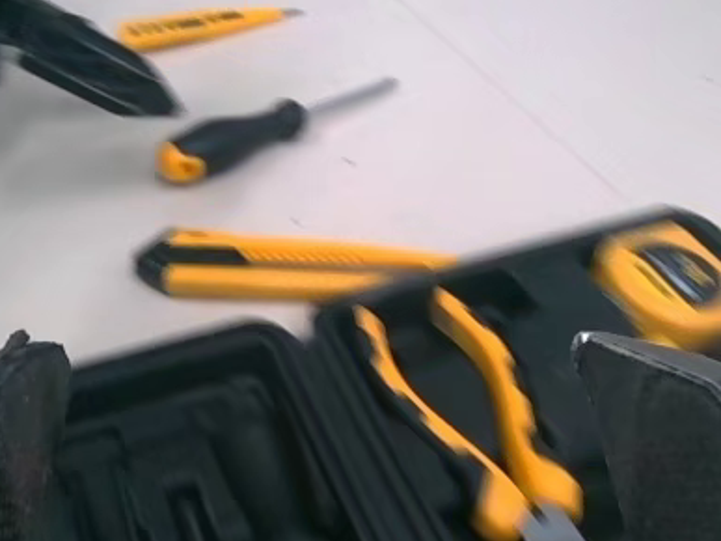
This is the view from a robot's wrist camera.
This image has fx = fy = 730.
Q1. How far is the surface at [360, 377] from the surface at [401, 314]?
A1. 3.9 cm

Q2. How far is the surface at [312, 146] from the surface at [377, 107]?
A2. 5.4 cm

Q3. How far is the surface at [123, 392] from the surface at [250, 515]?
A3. 6.1 cm

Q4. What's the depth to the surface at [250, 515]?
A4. 21.8 cm

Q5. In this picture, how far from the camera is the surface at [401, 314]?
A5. 27.5 cm

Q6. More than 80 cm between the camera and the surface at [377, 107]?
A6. no

